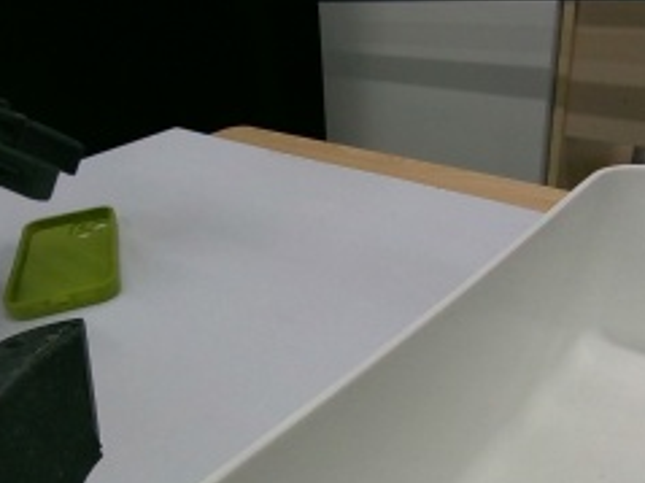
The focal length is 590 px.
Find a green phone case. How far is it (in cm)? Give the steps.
Pixel: (66, 265)
Endpoints: (11, 273), (117, 252)
Apparent size = sqrt((117 - 11)**2 + (273 - 252)**2) = 108 px
True size ~ 7.9 cm
Depth = focal length * true size / apparent size = 590 * 7.9 / 108 = 43.2 cm
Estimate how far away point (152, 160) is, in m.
0.657
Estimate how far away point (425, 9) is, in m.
1.390
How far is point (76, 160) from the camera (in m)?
0.376
